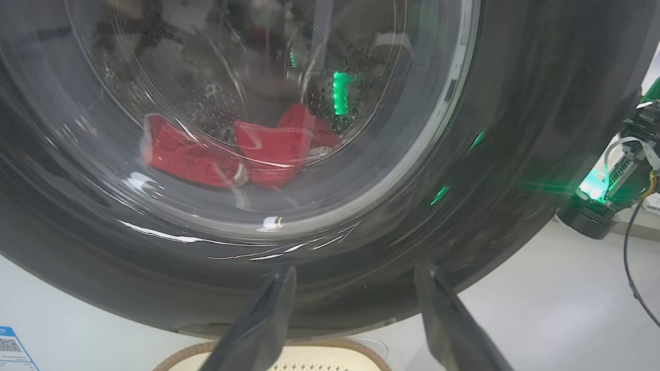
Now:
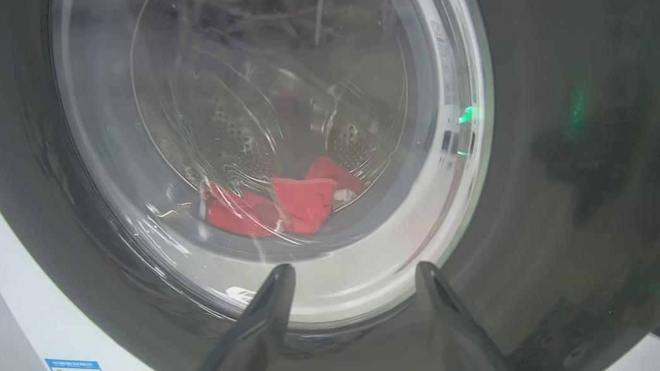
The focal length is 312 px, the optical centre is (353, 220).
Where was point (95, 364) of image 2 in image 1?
[9, 331]
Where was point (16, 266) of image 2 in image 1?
out of view
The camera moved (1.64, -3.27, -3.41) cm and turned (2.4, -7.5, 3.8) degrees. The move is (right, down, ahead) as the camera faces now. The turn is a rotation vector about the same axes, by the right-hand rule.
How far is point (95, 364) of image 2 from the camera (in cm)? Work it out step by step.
Match in image 1: (9, 331)
Lens distortion: too large to triangulate
Estimated depth ≈ 39.4 cm
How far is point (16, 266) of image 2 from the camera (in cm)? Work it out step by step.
Match in image 1: out of view, so can't triangulate
Estimated depth ≈ 29.7 cm
